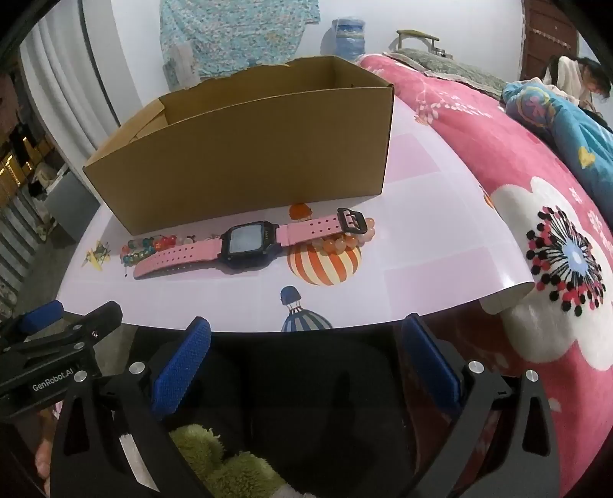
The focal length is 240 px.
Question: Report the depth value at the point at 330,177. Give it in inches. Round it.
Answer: Roughly 8 in.

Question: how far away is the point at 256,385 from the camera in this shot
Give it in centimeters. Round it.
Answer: Looks like 14 cm.

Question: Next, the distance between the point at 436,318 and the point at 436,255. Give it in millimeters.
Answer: About 54 mm, straight-line.

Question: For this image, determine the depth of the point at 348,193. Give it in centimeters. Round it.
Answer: It's roughly 22 cm from the lens.

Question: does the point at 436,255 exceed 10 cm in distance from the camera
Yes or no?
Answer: Yes.

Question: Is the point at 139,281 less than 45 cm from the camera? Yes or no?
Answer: Yes.

